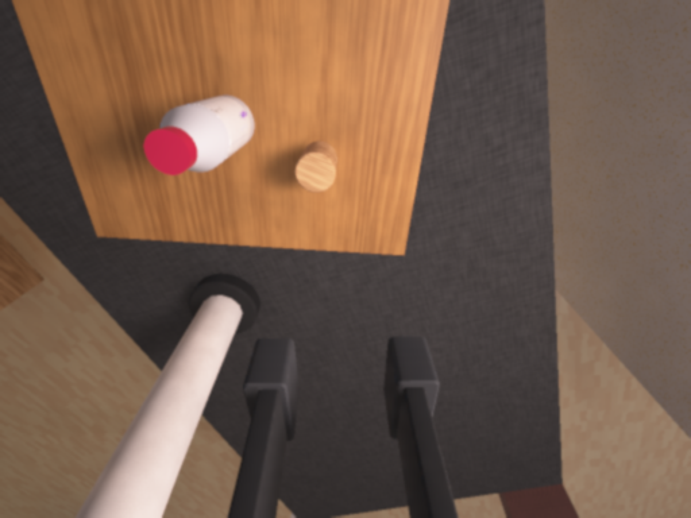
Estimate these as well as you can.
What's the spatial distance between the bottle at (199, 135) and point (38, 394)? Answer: around 207.2 centimeters
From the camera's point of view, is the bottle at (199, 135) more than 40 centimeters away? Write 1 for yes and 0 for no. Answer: 0
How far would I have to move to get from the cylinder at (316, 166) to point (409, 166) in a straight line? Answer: around 11.0 centimeters
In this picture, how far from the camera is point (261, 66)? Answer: around 31.0 centimeters
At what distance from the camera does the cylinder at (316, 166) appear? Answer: around 30.4 centimeters
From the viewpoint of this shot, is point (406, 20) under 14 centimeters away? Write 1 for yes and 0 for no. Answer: 0
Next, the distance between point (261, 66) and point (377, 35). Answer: around 11.0 centimeters
